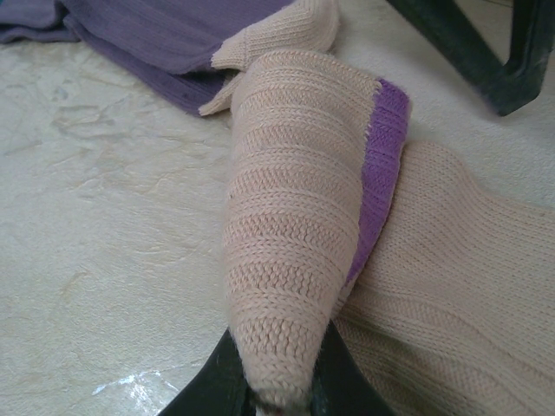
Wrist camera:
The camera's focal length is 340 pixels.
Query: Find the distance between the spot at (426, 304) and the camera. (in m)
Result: The spot at (426, 304) sits about 0.094 metres away.
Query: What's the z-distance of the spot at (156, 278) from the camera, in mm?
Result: It's about 124 millimetres away.
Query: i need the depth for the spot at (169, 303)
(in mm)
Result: 119 millimetres, roughly.
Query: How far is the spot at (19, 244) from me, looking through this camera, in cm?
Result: 14.5 centimetres, roughly.
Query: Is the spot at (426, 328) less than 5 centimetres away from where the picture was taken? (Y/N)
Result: N
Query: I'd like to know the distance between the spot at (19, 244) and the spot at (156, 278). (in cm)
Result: It's about 7.0 centimetres.
